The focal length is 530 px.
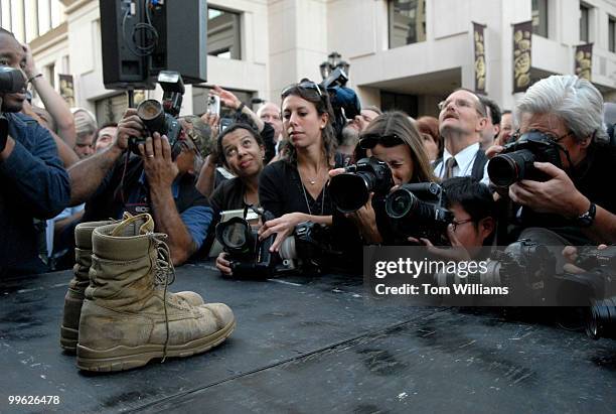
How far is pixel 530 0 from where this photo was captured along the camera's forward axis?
13.6 m

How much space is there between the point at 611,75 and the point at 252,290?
17.5m

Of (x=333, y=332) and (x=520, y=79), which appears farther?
(x=520, y=79)

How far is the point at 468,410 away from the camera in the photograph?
3.28 ft

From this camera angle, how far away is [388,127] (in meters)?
2.26

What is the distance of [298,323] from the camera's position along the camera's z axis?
1.58m

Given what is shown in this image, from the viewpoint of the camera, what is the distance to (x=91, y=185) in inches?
97.4

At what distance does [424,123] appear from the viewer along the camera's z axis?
13.2 ft

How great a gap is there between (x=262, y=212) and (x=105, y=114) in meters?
13.0

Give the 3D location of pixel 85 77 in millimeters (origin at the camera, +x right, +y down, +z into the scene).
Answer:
(-5771, -3361, 13836)

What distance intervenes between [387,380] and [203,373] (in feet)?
1.37

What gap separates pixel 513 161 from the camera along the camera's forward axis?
5.34 feet

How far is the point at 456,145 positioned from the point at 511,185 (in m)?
1.37

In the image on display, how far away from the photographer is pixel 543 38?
538 inches

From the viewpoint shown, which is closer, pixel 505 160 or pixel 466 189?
pixel 505 160

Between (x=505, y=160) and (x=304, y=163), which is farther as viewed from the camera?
(x=304, y=163)

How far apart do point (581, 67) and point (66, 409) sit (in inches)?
613

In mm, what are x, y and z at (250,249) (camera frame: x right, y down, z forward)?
(-244, 178, 2254)

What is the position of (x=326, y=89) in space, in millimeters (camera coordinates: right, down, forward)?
(105, -665, 3020)

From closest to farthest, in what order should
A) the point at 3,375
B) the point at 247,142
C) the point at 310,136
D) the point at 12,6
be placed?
the point at 3,375
the point at 310,136
the point at 247,142
the point at 12,6

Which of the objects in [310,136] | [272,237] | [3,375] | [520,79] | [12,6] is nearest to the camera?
[3,375]

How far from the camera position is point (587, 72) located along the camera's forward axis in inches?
551

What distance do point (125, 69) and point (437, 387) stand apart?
2571 millimetres
